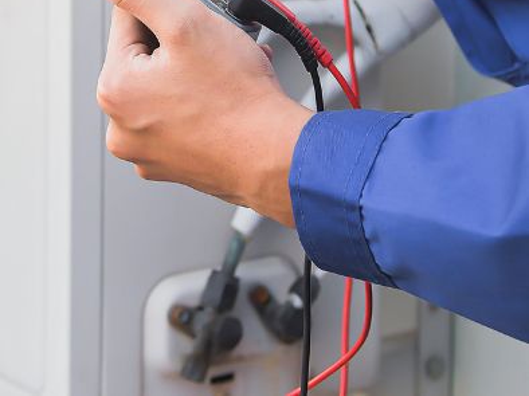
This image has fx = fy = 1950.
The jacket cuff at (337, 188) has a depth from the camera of 103.1 centimeters.
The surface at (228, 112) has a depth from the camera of 105.1 centimeters.
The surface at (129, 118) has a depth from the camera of 106.2 centimeters.
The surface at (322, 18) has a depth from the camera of 131.1 centimeters.
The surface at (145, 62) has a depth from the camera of 105.5 centimeters.
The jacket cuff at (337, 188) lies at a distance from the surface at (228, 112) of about 7.2 centimeters.
